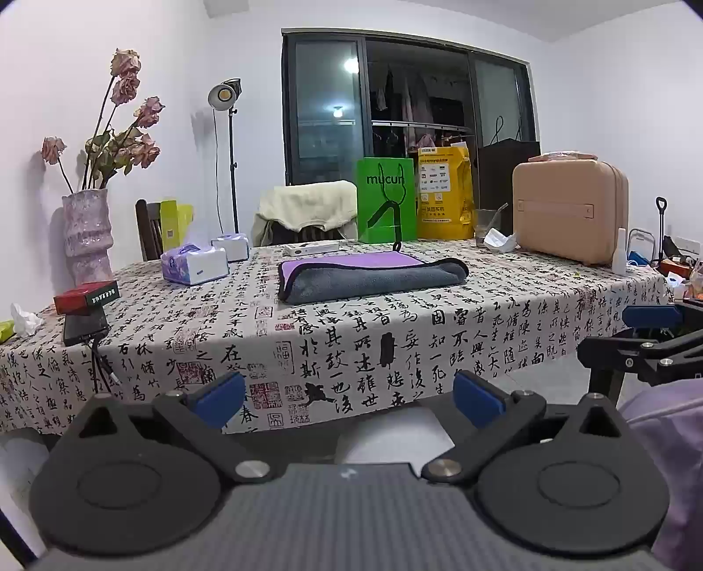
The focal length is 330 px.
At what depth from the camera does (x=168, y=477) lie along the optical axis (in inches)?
1.97

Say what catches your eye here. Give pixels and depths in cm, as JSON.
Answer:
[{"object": "calligraphy-print cloth", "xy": [334, 334], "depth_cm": 36.5}, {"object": "yellow bag", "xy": [444, 193], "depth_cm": 100.0}, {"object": "green paper bag", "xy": [387, 200], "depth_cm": 99.1}, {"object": "beige case", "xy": [569, 211], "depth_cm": 60.4}, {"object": "chair", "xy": [308, 215], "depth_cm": 178.7}, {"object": "red box", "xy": [86, 297], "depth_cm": 44.0}]

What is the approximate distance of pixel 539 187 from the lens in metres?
0.681

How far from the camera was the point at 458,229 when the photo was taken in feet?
3.326

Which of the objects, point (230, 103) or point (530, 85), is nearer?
point (230, 103)

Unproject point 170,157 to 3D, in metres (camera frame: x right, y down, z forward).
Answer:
(-0.915, -0.691, 1.374)

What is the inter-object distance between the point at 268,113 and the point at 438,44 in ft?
5.323

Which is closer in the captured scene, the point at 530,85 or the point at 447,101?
the point at 530,85

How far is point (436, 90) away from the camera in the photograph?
10.101 ft

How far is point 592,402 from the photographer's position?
0.076 metres

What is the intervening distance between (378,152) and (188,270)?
3.004 m

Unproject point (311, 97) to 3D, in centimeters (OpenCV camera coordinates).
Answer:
(-31.3, -153.7, 222.9)

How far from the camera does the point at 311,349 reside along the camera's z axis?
0.364 m

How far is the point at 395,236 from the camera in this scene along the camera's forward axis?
1.027 m

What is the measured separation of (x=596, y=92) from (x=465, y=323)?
158.77 inches

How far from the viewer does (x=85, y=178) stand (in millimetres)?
533

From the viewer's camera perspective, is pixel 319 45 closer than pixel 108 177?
No

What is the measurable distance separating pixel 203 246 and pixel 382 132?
120.33 inches
